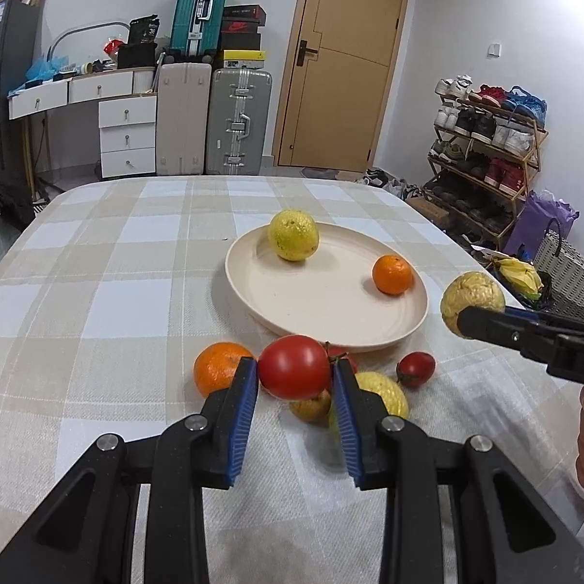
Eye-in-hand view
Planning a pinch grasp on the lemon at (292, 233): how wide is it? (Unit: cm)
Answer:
around 6.0 centimetres
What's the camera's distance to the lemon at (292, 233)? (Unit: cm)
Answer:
around 33.6 centimetres
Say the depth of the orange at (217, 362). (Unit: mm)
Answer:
around 194 millimetres
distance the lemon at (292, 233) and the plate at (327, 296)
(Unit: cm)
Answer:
around 8.2 centimetres
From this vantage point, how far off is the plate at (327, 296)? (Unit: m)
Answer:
around 0.332 metres
